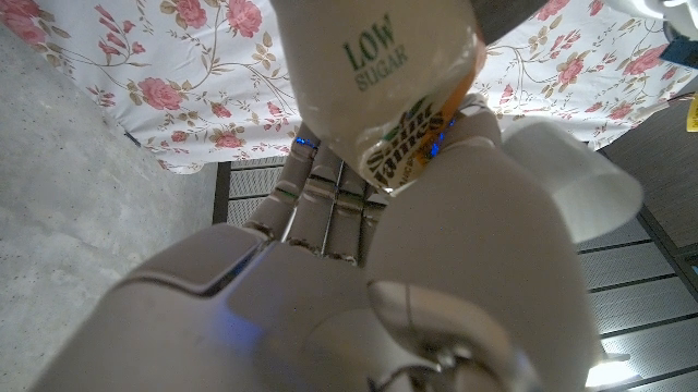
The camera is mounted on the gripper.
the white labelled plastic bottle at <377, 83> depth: 7.3 cm
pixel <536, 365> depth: 4.3 cm
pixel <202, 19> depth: 43.7 cm
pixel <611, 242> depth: 143.6 cm
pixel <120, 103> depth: 55.9 cm
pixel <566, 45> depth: 60.1 cm
